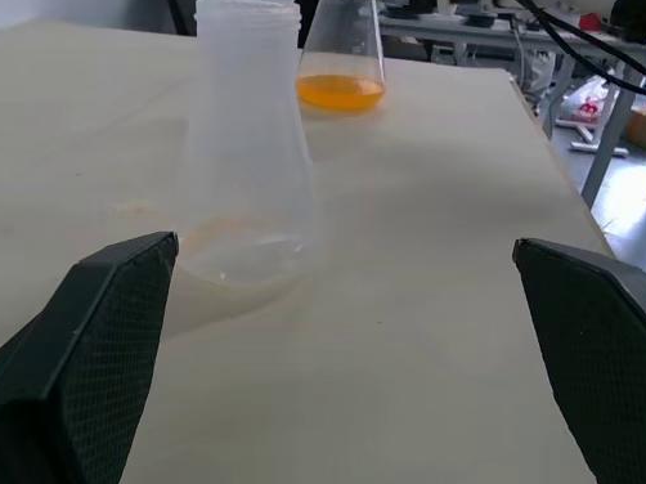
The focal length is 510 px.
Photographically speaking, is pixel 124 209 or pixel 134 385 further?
pixel 124 209

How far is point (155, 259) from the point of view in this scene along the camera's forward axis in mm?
90

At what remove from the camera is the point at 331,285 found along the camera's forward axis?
0.259m

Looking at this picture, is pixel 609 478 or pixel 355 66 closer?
pixel 609 478

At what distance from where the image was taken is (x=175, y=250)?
104mm

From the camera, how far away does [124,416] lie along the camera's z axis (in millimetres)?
74

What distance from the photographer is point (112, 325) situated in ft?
0.227

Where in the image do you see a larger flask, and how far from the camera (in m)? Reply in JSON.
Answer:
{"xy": [340, 32], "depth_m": 0.431}

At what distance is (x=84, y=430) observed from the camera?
62 mm

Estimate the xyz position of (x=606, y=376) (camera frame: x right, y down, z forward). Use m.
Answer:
(0.040, 0.019, 0.073)

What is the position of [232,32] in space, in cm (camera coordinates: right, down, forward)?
(-3.5, -8.0, 18.9)

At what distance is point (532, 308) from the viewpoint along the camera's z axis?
9.9 cm

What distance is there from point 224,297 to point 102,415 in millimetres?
178

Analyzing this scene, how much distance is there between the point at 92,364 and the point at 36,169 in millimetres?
350

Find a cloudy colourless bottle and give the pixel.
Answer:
[242,153]

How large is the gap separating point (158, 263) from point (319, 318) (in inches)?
5.92

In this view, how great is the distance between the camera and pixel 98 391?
0.215 feet

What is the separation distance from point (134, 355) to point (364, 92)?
42.6 centimetres

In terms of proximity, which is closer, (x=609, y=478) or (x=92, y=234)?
(x=609, y=478)
